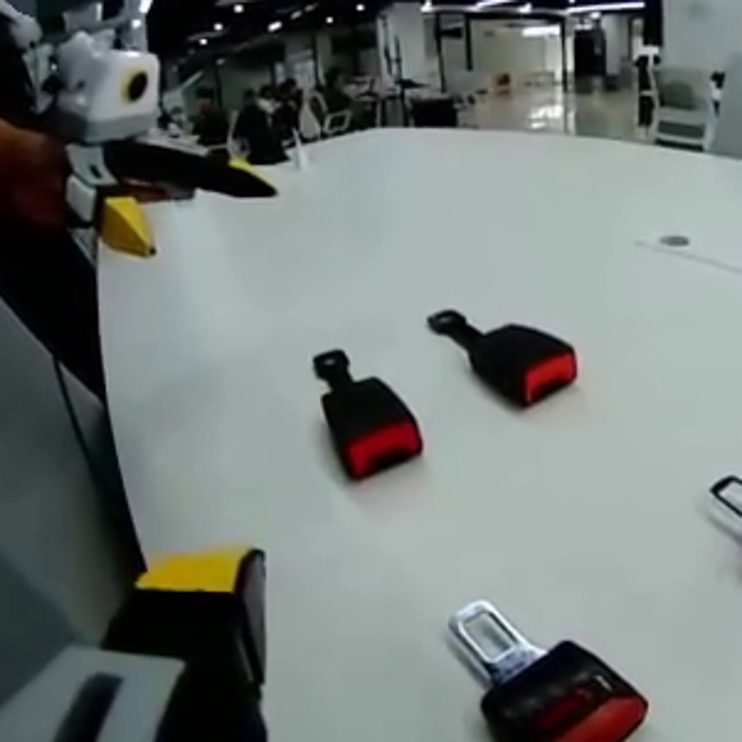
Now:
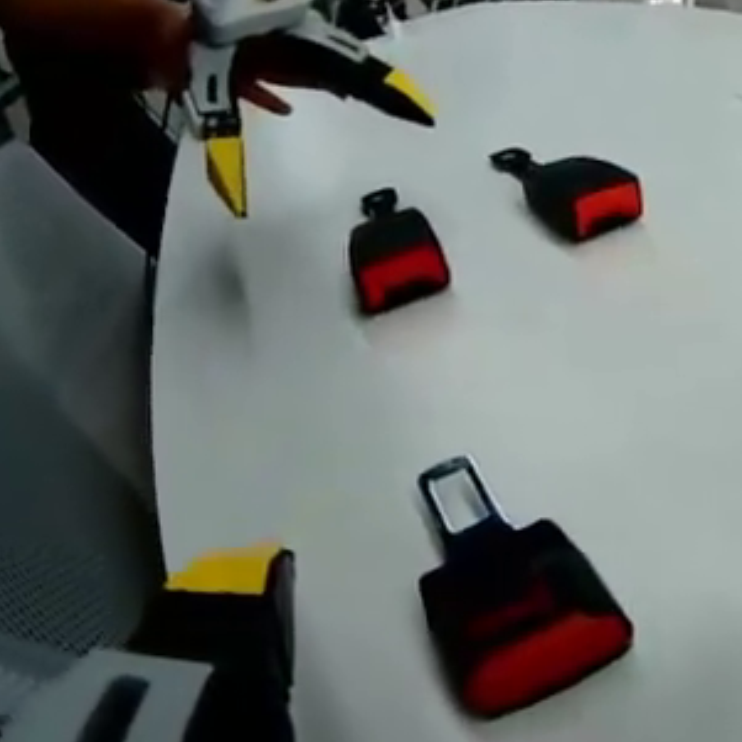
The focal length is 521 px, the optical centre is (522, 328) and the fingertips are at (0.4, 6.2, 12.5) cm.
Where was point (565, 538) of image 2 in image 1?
[587, 652]
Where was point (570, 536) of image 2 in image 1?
[589, 650]
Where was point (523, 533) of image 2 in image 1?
[551, 654]
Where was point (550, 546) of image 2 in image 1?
[579, 659]
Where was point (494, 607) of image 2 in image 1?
[551, 706]
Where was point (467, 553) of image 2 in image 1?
[508, 675]
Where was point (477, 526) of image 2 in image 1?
[509, 655]
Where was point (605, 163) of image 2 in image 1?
[539, 333]
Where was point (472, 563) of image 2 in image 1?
[524, 681]
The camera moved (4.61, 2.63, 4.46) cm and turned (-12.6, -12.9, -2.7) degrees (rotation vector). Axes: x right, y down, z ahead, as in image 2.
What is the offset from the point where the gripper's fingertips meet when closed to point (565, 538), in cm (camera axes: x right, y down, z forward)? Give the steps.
In image 1: (587, 652)
Lens distortion: large, but it has little effect on this depth
Corrected for the turn = (587, 652) rotated by (12.6, 12.9, 2.7) degrees = (686, 526)
Parallax in x = 686 - 565 = 121 px
Pixels from centre = 686 - 522 = 164 px
Depth = (focal length * move right - pixels from centre * move ahead) / parallax = (521 * 4.61 - 164 * 4.46) / 121 = (2401.81 - 731.44) / 121 = 1670.37 / 121 = 13.8 cm
Right of the camera: about 1.2 cm
Down from the camera: about 5.9 cm
From the fingertips = (right, down, depth) - fingertips = (1.2, 5.9, 13.8) - (0.4, 6.2, 12.5) = (0.8, -0.3, 1.3) cm
Between the fingers? maybe
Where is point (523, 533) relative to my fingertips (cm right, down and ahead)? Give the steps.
In image 1: (551, 654)
Lens distortion: large, but it has little effect on this depth
Corrected for the turn = (551, 654) rotated by (12.6, 12.9, 2.7) degrees = (651, 523)
Parallax in x = 651 - 523 = 128 px
Pixels from centre = 651 - 522 = 129 px
Depth = (focal length * move right - pixels from centre * move ahead) / parallax = (521 * 4.61 - 129 * 4.46) / 128 = (2401.81 - 575.34) / 128 = 1826.47 / 128 = 14.3 cm
Right of the camera: about 0.0 cm
Down from the camera: about 5.9 cm
From the fingertips = (right, down, depth) - fingertips = (0.0, 5.9, 14.3) - (0.4, 6.2, 12.5) = (-0.4, -0.3, 1.8) cm
Between the fingers? no
